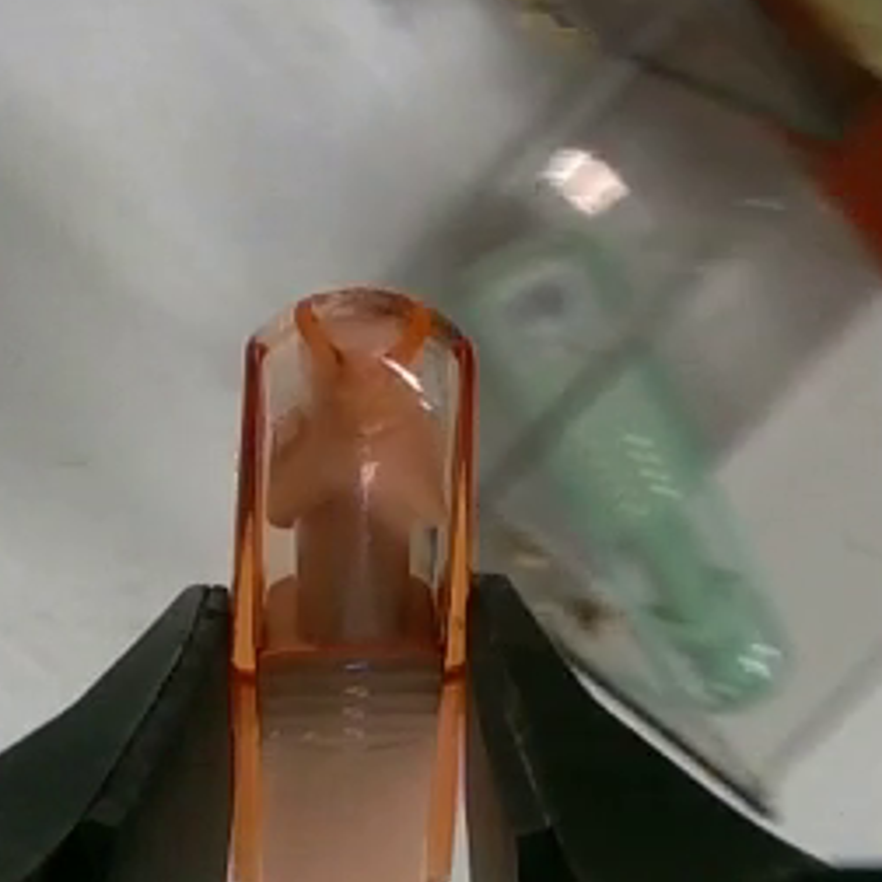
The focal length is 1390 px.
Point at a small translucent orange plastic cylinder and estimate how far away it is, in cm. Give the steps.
Location: (351, 544)
Opposite edges: (237, 600), (464, 607)
Apparent size = √((464 - 237)² + (607 - 600)²) = 227 px
Real size ≈ 2.2 cm
Distance = focal length · real size / apparent size = 1390 · 2.2 / 227 = 13.5 cm
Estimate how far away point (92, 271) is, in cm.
22.6
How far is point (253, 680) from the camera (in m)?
0.135
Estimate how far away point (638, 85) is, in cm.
23.8
